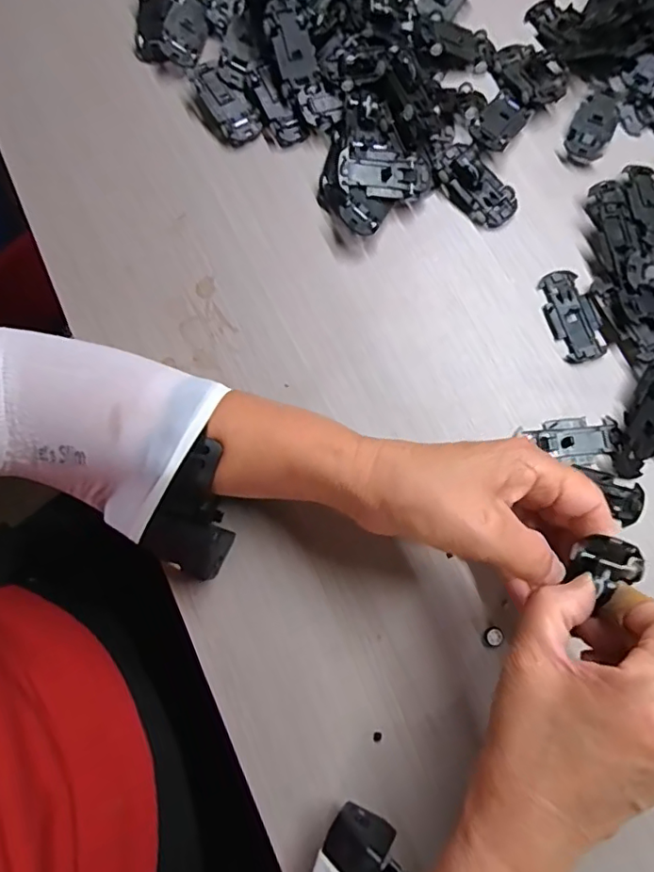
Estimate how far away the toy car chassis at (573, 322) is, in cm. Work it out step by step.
Edge pixels: (551, 272), (591, 361)
Real span ≈ 6.6 cm
Apparent span = √((591 - 551)² + (361 - 272)²) = 98 px
Focal length ≈ 530 px
Depth = focal length · real span / apparent span = 530 · 6.6 / 98 = 35.7 cm
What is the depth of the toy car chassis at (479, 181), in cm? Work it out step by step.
Edge pixels: (439, 150), (507, 222)
Real span ≈ 7.0 cm
Apparent span = √((507 - 439)² + (222 - 150)²) = 99 px
Depth = focal length · real span / apparent span = 530 · 7.0 / 99 = 37.5 cm
